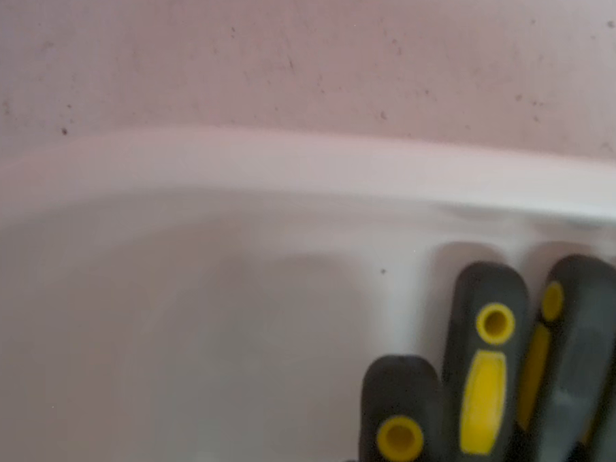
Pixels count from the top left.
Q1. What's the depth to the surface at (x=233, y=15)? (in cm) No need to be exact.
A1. About 11 cm.

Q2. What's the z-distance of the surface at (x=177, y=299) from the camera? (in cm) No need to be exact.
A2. About 12 cm.

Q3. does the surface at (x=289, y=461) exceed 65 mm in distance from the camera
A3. Yes.

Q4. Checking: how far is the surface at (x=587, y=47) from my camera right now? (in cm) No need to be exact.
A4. About 10 cm.

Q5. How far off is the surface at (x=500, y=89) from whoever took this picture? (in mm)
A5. About 106 mm.

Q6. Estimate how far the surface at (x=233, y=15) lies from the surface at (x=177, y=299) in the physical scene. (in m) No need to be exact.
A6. About 0.06 m.

